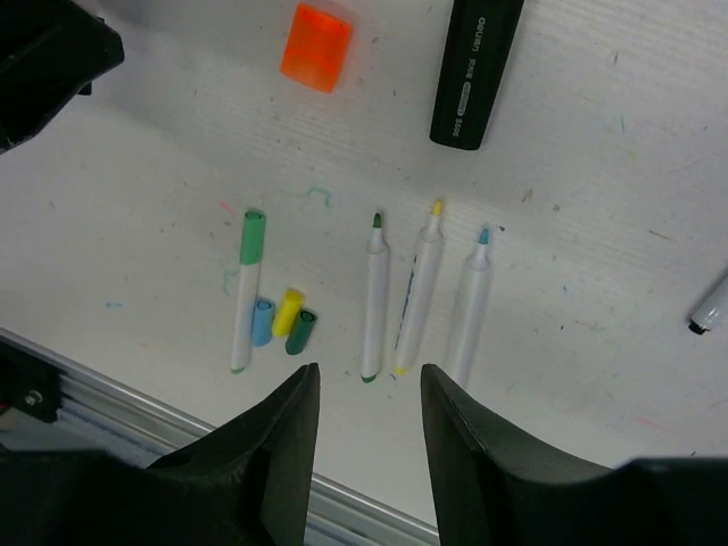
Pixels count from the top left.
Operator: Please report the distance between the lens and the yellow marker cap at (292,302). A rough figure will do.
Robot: 27 centimetres
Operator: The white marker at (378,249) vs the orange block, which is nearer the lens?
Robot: the orange block
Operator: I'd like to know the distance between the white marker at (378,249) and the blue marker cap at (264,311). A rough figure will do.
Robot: 9 centimetres
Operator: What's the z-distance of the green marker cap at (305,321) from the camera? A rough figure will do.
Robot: 28 centimetres
